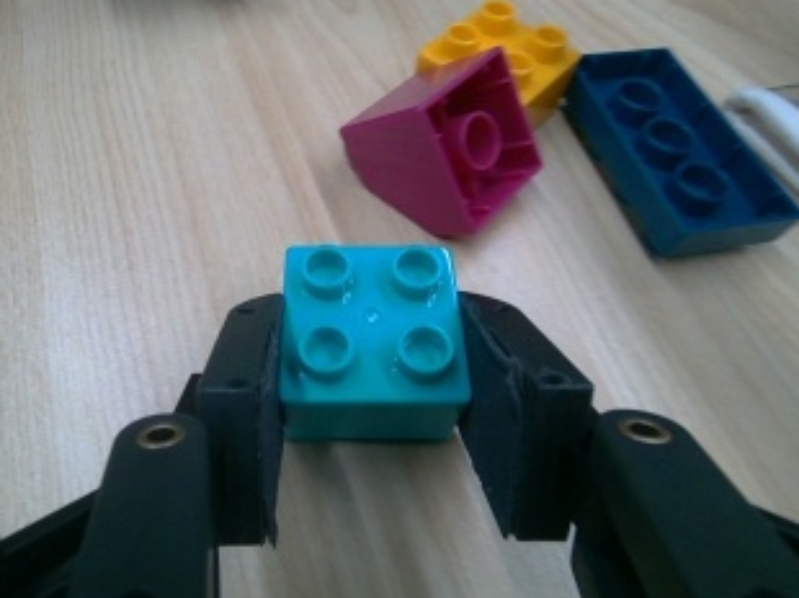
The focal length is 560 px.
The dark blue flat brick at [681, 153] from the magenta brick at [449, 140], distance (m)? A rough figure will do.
0.06
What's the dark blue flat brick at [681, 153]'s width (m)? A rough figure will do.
0.03
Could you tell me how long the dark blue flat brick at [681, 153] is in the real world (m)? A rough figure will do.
0.06
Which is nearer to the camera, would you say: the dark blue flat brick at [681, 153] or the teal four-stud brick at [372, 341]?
teal four-stud brick
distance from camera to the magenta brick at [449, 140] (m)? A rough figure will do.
0.13
